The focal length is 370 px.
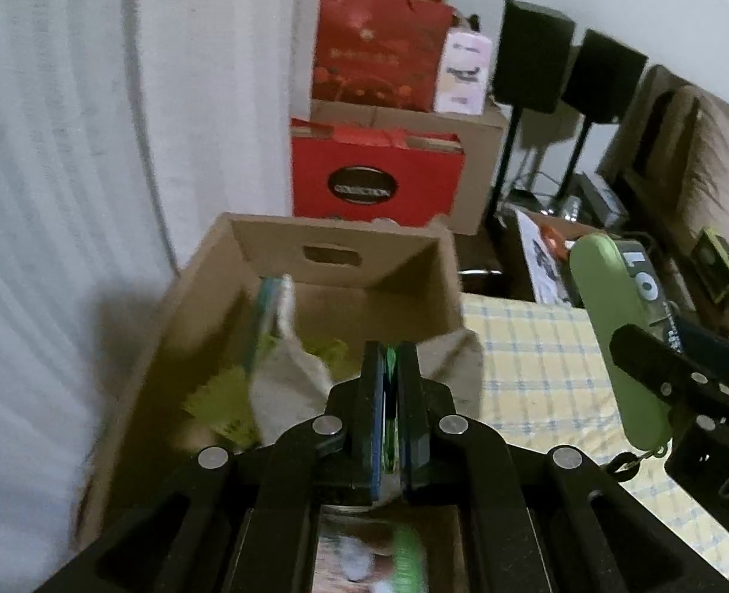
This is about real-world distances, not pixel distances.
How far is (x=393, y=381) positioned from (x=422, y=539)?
12.9 centimetres

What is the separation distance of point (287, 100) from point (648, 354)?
0.442m

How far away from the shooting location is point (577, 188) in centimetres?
100.9

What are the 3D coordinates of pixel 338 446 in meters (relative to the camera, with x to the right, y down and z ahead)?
(-0.006, 0.034, 0.079)

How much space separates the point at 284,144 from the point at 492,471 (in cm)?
45.6

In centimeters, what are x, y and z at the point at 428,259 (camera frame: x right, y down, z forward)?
(6.4, -3.7, 36.2)

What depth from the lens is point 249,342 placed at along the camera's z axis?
352 millimetres

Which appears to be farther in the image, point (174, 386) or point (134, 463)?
point (174, 386)

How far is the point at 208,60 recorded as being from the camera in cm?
28.0

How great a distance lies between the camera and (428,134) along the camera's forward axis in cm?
58.4

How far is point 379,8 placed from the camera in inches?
18.24

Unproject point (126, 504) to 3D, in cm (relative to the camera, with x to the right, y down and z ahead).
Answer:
(-16.5, 14.7, 18.3)

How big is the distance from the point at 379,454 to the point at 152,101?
0.872ft

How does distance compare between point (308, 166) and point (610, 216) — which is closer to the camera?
point (308, 166)

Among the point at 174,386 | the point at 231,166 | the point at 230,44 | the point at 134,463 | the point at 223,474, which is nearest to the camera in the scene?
the point at 223,474

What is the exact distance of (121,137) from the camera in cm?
22.3

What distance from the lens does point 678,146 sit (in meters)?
0.672

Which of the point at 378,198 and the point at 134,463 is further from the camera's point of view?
the point at 378,198

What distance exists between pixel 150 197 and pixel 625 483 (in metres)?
0.526

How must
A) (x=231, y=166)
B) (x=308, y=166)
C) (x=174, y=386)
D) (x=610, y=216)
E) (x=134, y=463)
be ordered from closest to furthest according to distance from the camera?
(x=134, y=463) < (x=174, y=386) < (x=231, y=166) < (x=308, y=166) < (x=610, y=216)

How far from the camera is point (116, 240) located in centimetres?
27.3

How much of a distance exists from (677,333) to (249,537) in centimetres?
18.6

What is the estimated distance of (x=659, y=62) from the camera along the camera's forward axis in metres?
0.653
